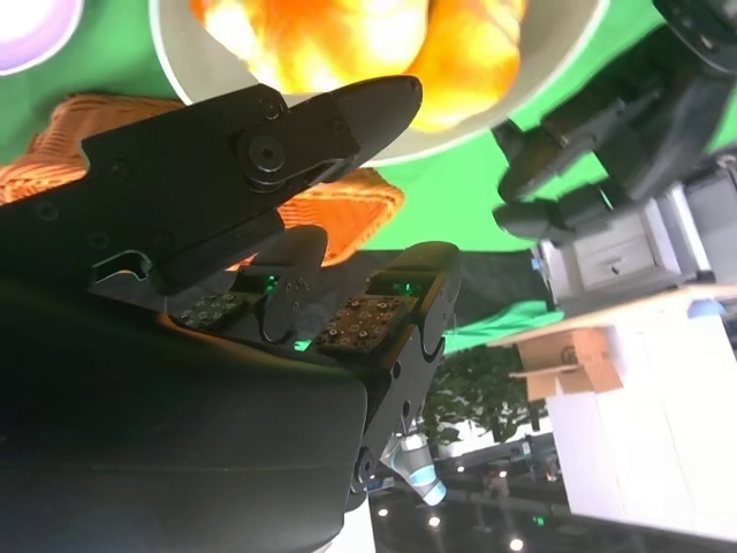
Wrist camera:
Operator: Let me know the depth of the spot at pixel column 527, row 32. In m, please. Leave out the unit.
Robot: 0.25
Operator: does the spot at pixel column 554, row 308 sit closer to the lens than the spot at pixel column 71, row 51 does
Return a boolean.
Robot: false
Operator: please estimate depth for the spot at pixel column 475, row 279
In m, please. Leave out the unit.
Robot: 1.24
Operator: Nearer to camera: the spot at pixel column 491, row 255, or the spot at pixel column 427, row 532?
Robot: spot at pixel column 491, row 255
